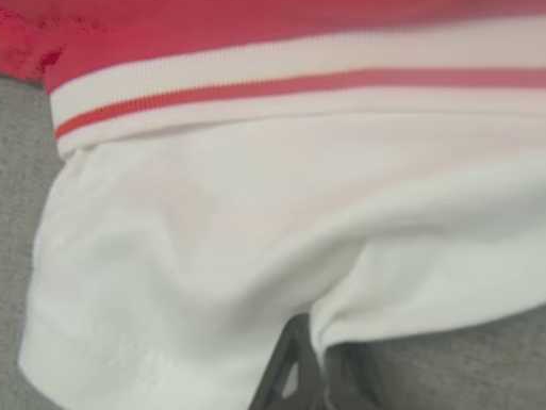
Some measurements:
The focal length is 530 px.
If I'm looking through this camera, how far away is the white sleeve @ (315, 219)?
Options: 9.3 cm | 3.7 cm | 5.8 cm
9.3 cm
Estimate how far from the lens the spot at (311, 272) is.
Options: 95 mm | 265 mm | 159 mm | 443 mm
95 mm
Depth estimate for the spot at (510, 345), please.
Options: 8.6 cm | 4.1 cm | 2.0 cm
8.6 cm
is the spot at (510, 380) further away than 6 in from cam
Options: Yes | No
No
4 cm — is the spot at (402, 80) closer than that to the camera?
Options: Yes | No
No
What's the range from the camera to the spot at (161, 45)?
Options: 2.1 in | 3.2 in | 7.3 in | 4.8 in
4.8 in
